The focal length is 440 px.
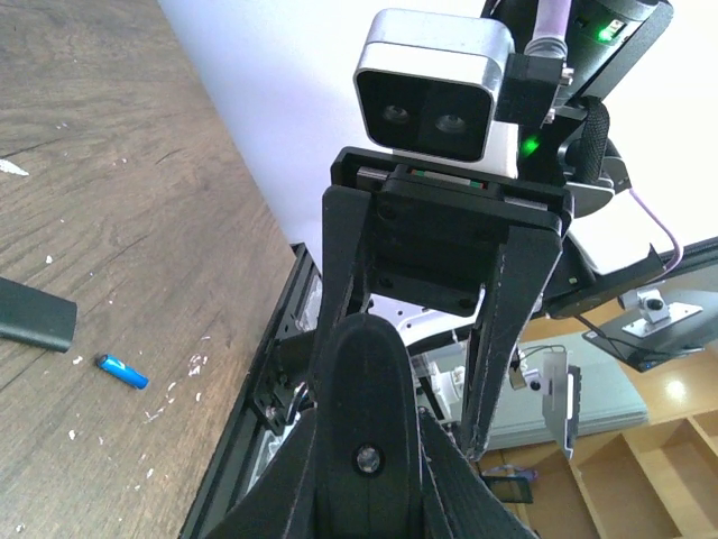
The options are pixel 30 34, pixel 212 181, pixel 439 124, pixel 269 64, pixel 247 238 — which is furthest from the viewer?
pixel 269 64

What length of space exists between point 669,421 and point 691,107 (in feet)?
11.80

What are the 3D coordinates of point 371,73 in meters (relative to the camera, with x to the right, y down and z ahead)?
(0.003, -0.060, 0.132)

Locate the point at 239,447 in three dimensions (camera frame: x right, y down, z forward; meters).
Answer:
(-0.130, 0.182, 0.457)

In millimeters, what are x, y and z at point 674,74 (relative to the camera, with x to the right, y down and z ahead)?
(476, -303, 664)

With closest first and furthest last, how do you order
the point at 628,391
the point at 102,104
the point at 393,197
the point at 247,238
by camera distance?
the point at 393,197
the point at 102,104
the point at 247,238
the point at 628,391

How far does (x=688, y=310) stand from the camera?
808 mm

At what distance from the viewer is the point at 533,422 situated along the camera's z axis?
137.46 inches

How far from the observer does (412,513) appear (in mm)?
64

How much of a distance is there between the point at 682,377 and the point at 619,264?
13.113 feet

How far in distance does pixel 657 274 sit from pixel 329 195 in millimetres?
396

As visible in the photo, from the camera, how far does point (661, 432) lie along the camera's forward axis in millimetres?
3459

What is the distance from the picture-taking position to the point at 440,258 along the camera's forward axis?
0.20 m

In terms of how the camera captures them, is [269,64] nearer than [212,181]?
No

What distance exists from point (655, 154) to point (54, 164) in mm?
840

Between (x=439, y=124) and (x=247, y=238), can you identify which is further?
(x=247, y=238)

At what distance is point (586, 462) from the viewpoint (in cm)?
358.3

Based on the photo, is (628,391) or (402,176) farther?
(628,391)

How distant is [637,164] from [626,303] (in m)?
0.28

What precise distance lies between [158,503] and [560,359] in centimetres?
77.8

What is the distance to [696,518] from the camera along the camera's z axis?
3.02m

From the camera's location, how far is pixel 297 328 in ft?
2.25

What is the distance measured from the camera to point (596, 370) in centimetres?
362.8
